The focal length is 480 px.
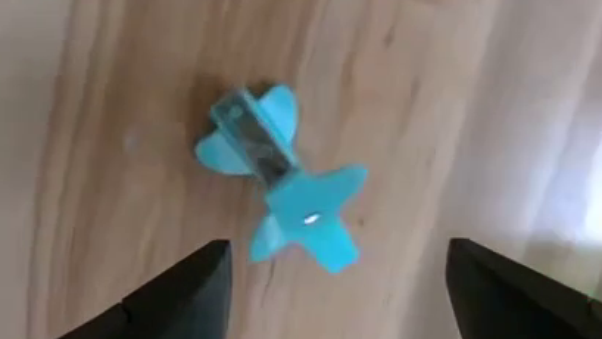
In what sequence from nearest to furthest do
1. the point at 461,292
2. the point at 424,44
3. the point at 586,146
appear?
the point at 461,292 → the point at 424,44 → the point at 586,146

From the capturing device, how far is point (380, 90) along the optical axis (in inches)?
5.70

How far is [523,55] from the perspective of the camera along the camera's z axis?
15.6 cm

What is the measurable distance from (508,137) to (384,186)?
0.157 ft

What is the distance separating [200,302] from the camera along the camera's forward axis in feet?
0.265

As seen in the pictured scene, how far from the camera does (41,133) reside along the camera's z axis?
12.0 cm

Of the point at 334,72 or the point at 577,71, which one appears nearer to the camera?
the point at 334,72

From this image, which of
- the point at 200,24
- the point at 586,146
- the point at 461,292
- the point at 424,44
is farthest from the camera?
the point at 586,146

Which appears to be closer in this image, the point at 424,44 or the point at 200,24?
the point at 200,24

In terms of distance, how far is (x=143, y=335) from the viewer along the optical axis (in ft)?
0.211

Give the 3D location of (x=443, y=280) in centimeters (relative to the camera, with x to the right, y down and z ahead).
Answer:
(5.2, 4.0, 17.3)

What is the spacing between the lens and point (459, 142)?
0.520ft

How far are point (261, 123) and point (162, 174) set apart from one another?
0.103 feet

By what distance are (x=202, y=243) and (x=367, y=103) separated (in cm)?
6.5

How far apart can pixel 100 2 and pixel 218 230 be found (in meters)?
0.069

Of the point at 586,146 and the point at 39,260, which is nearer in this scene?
the point at 39,260

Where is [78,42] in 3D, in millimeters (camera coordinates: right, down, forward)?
(-55, -31, 117)

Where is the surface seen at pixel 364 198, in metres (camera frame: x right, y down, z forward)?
(0.020, 0.009, 0.154)

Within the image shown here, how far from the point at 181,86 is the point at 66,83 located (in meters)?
0.028

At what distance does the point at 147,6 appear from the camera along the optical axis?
120 millimetres

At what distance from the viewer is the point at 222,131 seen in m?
0.129

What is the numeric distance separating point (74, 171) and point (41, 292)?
0.036 meters

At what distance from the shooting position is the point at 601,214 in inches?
7.38
